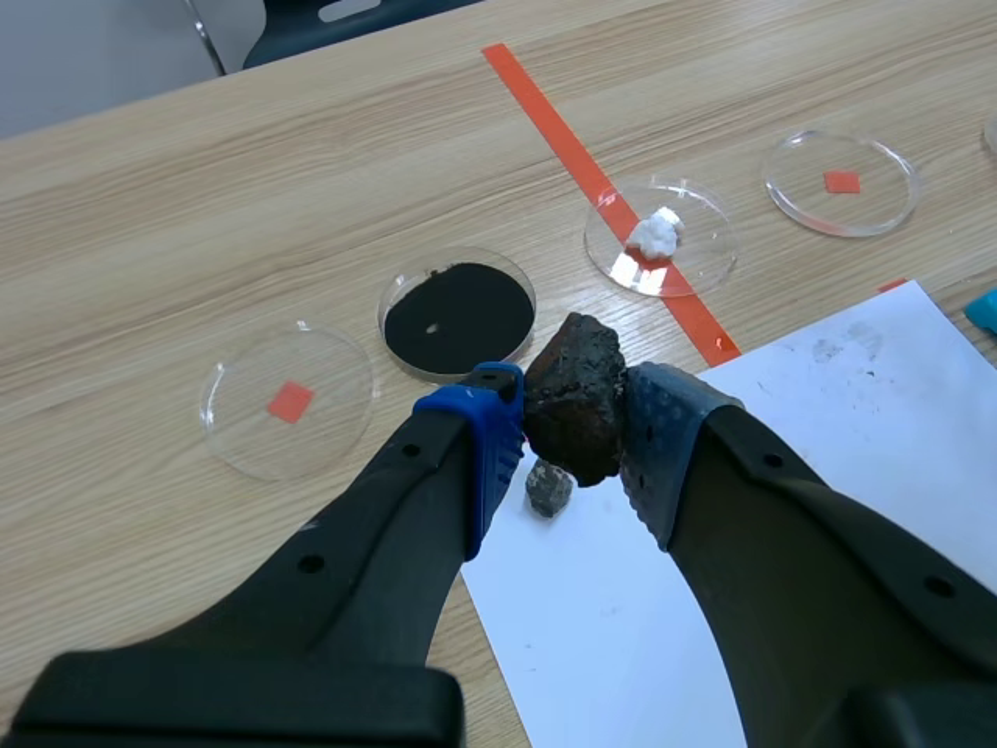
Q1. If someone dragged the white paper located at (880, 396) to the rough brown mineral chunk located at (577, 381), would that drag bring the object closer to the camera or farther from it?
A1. closer

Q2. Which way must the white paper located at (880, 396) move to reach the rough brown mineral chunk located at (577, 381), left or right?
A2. left

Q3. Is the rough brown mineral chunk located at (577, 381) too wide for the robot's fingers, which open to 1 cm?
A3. yes

